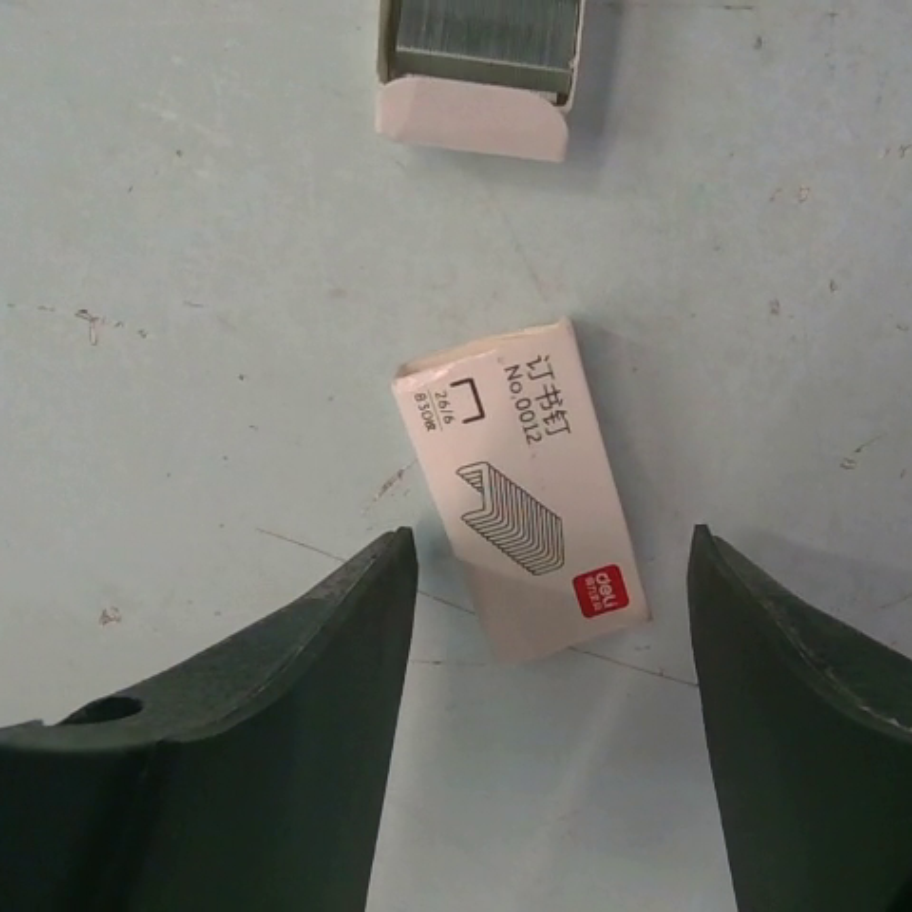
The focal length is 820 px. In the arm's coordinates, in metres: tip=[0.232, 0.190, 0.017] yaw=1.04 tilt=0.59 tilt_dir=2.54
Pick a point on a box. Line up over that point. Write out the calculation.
Box: pixel (493, 398)
Where the gripper would land: (549, 548)
Offset right in the image ≈ -0.010 m
Offset up in the image ≈ 0.030 m
Image right, in the arm's axes = (cos(yaw), sin(yaw)) = (cos(1.04), sin(1.04)) = (0.506, 0.862)
Image up, in the arm's axes = (-sin(yaw), cos(yaw)) = (-0.862, 0.506)
Move = offset right · image right + offset up · image up = -0.010 · (0.506, 0.862) + 0.030 · (-0.862, 0.506) = (-0.031, 0.007) m
Goal = tip + move = (0.232, 0.190) + (-0.031, 0.007) = (0.201, 0.197) m
Distance to move = √((-0.031)² + 0.007²) = 0.032 m
Lined up before the move (within 0.02 m)? 0.032 ≥ 0.02, so no
